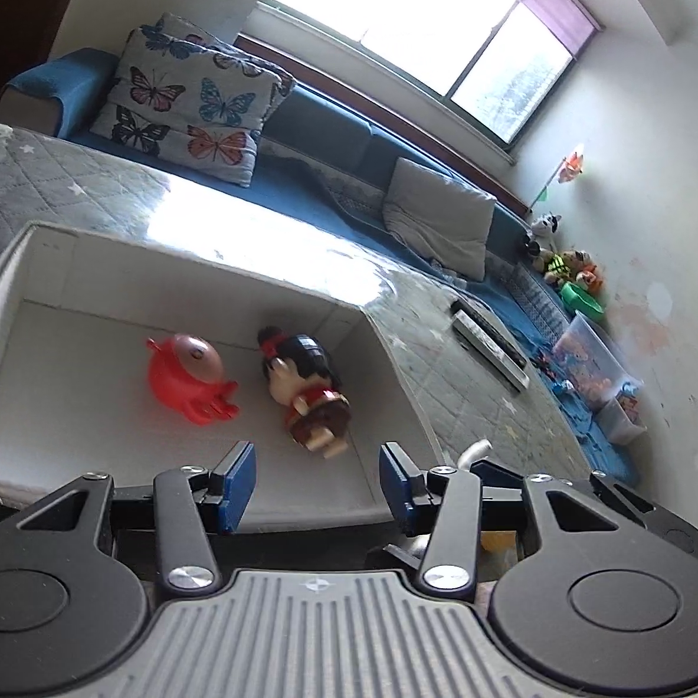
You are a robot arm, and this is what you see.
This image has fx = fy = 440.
Of the dark-haired doll @ <301, 377> and the cardboard box @ <49, 398>, which lies nearer to the camera?
[A] the dark-haired doll
[B] the cardboard box
[B]
What is the true length of the dark-haired doll @ <301, 377>, not its size in pixels?
[A] 9.8cm
[B] 4.6cm
[A]
How far back from the lens is the grey pillow @ <442, 217>?
[A] 194.6cm
[B] 591.4cm
[C] 339.3cm
[D] 1030.8cm
[A]
How much is the width of the dark-haired doll @ <301, 377>?
[A] 2.9cm
[B] 4.6cm
[B]
